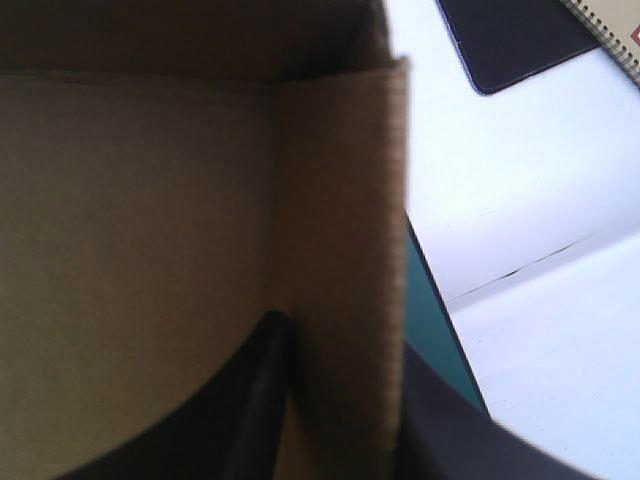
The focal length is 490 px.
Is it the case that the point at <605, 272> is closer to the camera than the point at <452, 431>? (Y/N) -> N.
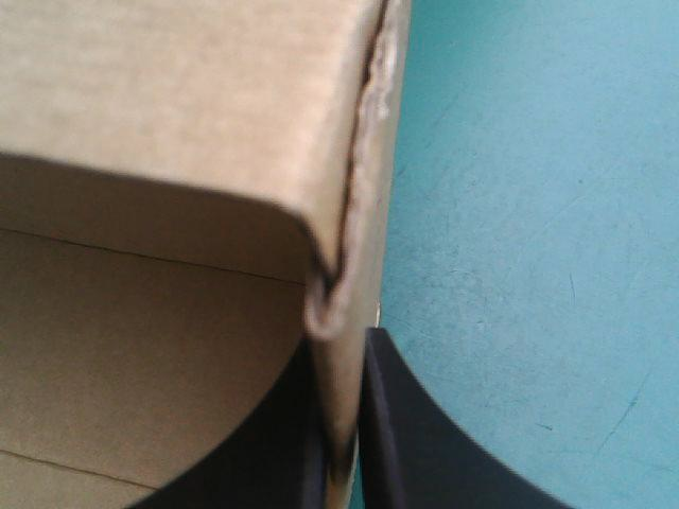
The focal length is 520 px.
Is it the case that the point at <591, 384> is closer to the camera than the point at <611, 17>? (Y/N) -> Y.
